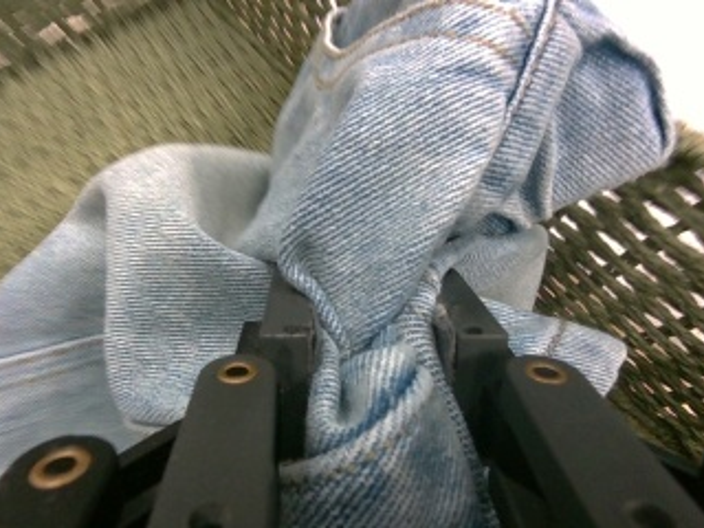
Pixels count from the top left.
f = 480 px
Question: How far apart, point to point, are the spot at (x=524, y=20) and the spot at (x=381, y=155), in centimetres?
Answer: 3.5

Question: How far apart, point to point, are the spot at (x=159, y=82) and the spot at (x=298, y=328), in centimetres?
Answer: 23.8

Question: How far apart, point to point, are the spot at (x=267, y=328) and the spot at (x=78, y=84), in centimetres?
Answer: 25.0

Question: I'd like the distance from the camera to the spot at (x=78, y=84). I need it in centimetres.
Answer: 25.5

Question: How far from the camera would you say the spot at (x=267, y=328) is, in centimetres?
Answer: 7.8

Question: does the spot at (x=159, y=82) sit further than 40 cm away from the lens
Answer: No.

Question: Tell me the distance from the viewpoint to the spot at (x=524, y=20). I need it in centimetres.
Answer: 8.6

